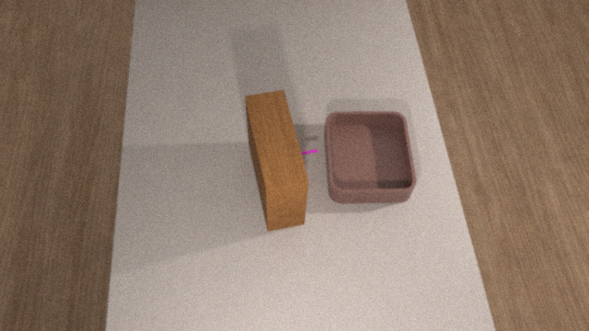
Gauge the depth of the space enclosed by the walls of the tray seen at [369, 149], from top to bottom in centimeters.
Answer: ~3.9 centimetres
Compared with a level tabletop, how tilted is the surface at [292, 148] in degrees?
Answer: ~0°
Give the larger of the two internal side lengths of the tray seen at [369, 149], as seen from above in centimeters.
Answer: ~16.9 centimetres
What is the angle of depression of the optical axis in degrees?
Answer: ~59°
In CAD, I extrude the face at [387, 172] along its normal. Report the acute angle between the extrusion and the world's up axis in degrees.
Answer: ~0°
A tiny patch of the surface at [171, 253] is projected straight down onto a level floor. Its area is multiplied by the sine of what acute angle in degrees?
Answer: ~90°
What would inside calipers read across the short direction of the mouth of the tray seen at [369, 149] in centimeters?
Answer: ~14.7 centimetres
